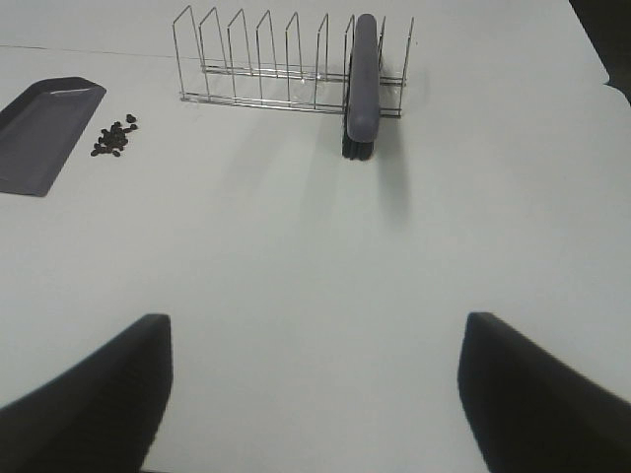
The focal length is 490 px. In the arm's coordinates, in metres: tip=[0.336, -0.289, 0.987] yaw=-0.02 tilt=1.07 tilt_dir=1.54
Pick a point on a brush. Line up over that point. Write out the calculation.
Brush: pixel (363, 84)
Where the gripper would land: below the image
Error right in the image ≈ 0.052 m
Error up in the image ≈ 0.328 m
Image right, in the arm's axes = (cos(yaw), sin(yaw)) = (cos(-0.02), sin(-0.02)) = (1.000, -0.020)
Image up, in the arm's axes = (-sin(yaw), cos(yaw)) = (0.020, 1.000)
Move = error right × image right + error up × image up = 0.052 × (1.000, -0.020) + 0.328 × (0.020, 1.000) = (0.059, 0.327) m
New position = tip + move = (0.336, -0.289) + (0.059, 0.327) = (0.395, 0.038) m
Distance to move = √(0.059² + 0.327²) = 0.332 m
Already lined up (within 0.02 m)? 0.332 ≥ 0.02, so no
